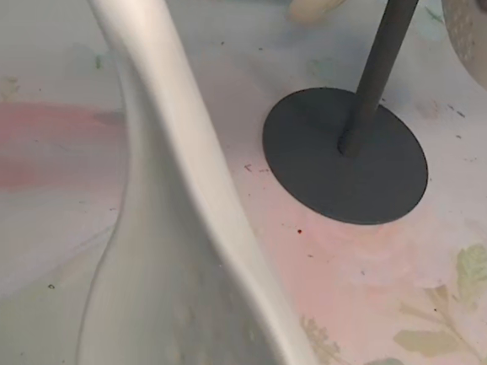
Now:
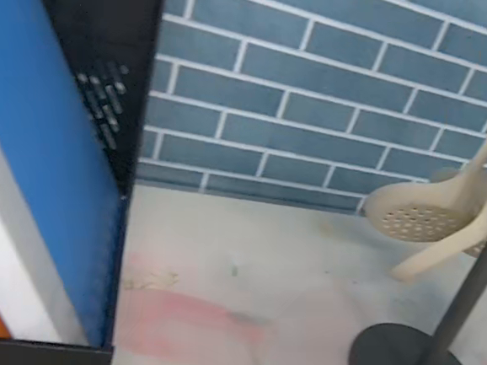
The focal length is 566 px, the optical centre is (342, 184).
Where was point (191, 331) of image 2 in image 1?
[49, 145]
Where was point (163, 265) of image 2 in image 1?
out of view
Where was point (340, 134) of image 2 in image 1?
out of view
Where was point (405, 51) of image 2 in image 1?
out of view
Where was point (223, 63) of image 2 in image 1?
out of view
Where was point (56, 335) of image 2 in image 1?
out of view
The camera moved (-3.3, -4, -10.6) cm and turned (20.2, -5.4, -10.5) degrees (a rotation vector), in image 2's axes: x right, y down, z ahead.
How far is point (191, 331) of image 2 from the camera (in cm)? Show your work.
In image 1: (49, 145)
Lens distortion: small, but non-square pixels can throw off triangulation
Depth by eye ≈ 49.5 cm
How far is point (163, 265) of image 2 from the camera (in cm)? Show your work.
In image 1: out of view, so can't triangulate
Depth by eye ≈ 54.1 cm
